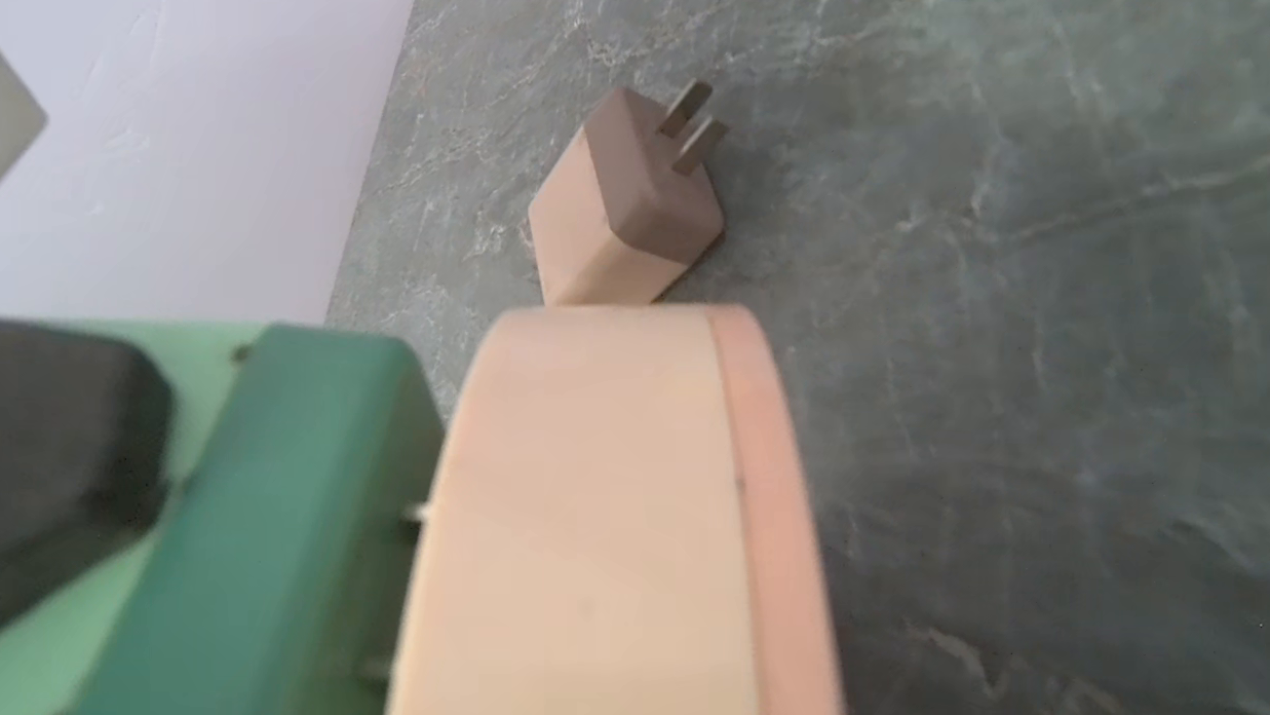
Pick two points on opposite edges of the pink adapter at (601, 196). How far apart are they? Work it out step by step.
True size ≈ 4.4 cm
Edges: (535, 196), (717, 196)
Size in the image = 717 - 535 = 182 px
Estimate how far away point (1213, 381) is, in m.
0.087
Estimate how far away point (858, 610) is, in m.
0.115
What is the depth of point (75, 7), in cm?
36.3
